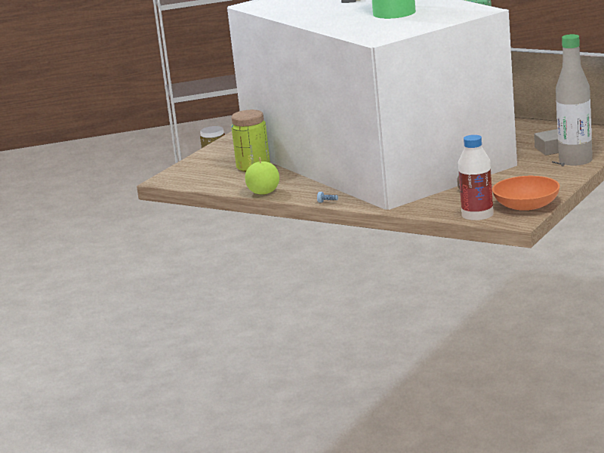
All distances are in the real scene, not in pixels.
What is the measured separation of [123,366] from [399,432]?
30.09 inches

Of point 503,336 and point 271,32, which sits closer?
point 271,32

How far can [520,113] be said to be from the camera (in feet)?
10.32

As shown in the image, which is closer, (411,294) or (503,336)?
(503,336)

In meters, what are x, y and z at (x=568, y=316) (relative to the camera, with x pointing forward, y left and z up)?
(3.768, -0.630, -0.213)

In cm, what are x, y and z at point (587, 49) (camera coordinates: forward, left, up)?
(570.7, -101.9, 63.3)

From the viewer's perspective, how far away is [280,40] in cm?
290.1

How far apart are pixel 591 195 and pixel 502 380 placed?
1130 millimetres

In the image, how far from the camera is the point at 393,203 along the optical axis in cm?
276.6

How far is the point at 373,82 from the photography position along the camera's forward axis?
2.68 metres

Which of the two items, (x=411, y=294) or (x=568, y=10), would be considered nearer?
(x=411, y=294)

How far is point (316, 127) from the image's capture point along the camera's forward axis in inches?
113.46

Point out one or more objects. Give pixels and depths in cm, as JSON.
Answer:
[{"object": "jar", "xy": [249, 138], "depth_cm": 298.9}, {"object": "bowl", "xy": [525, 192], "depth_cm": 275.2}]

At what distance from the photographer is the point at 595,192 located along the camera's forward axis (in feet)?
14.77

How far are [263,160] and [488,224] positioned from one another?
539 millimetres

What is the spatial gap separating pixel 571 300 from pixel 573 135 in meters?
1.06

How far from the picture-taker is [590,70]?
295.1 centimetres

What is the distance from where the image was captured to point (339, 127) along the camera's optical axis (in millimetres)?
2817
